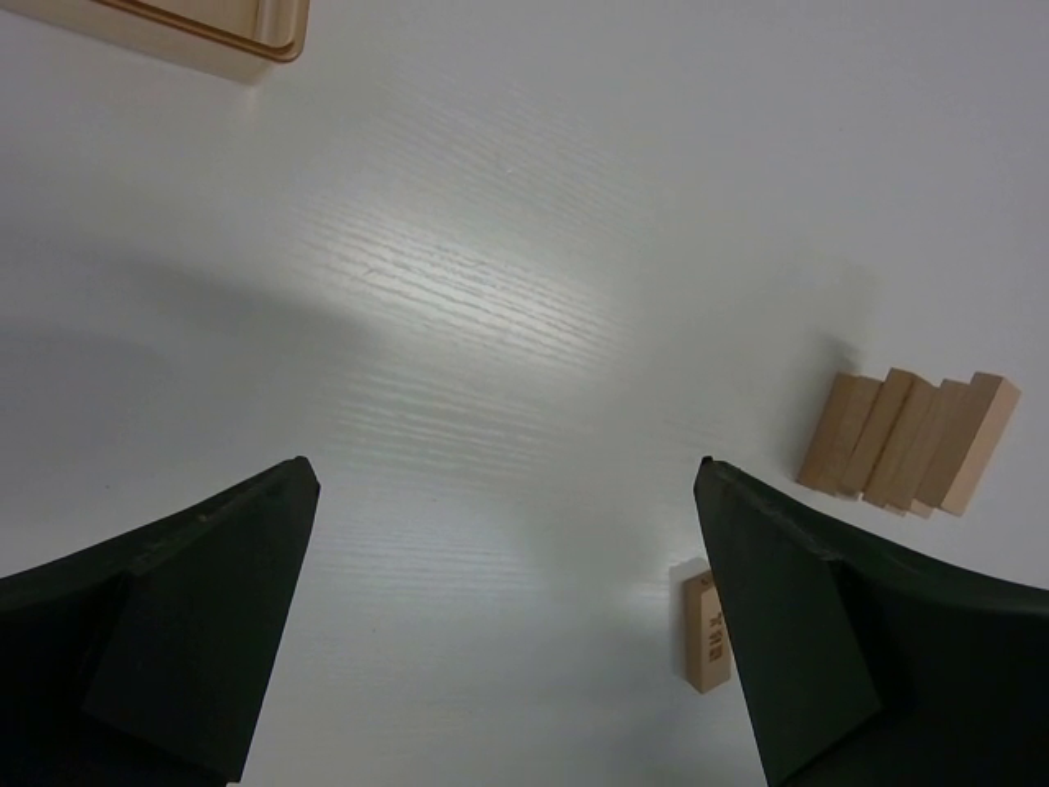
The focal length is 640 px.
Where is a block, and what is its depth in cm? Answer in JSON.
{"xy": [977, 425], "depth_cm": 33.1}
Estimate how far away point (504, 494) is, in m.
0.303
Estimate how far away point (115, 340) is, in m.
0.215
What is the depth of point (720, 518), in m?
0.129
